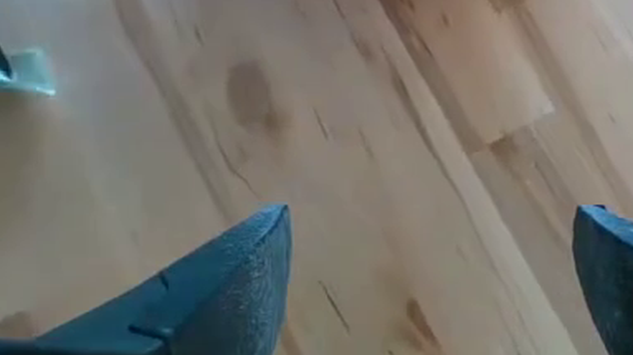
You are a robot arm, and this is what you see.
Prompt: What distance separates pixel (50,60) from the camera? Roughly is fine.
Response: 22 centimeters

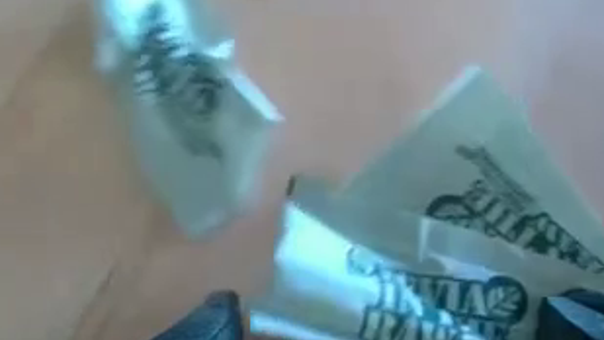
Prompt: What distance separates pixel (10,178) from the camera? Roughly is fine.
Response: 11 centimeters

